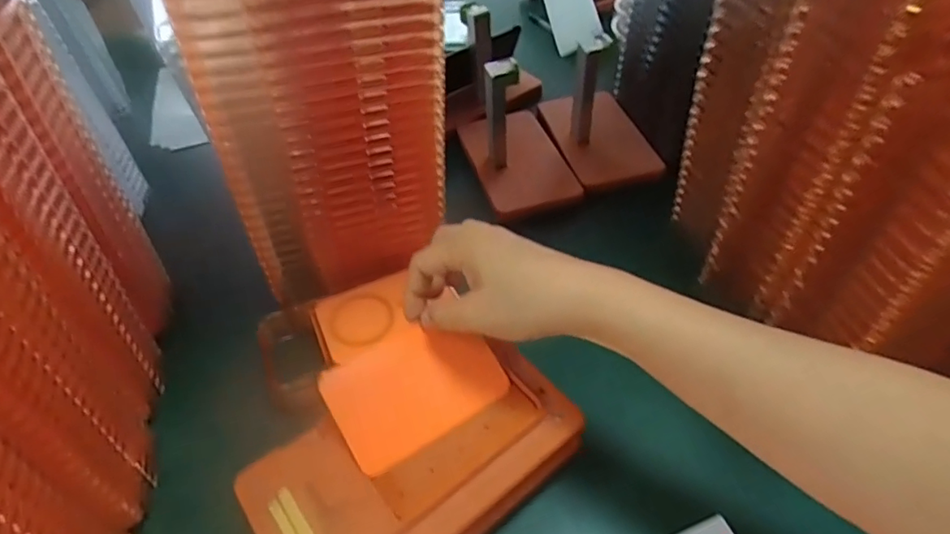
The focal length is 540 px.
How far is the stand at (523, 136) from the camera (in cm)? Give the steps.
Endpoints: (484, 67), (567, 204)
Actual span: about 17.0 cm
Span in the image = sqrt((567 - 484)^2 + (204 - 67)^2) = 160 px
Distance = focal length * actual span / span in the image = 540 * 17.0 / 160 = 57.4 cm
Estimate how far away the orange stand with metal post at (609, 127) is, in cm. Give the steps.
Endpoints: (581, 46), (650, 179)
Actual span: about 16.5 cm
Span in the image = sqrt((650 - 581)^2 + (179 - 46)^2) = 150 px
Distance = focal length * actual span / span in the image = 540 * 16.5 / 150 = 59.4 cm
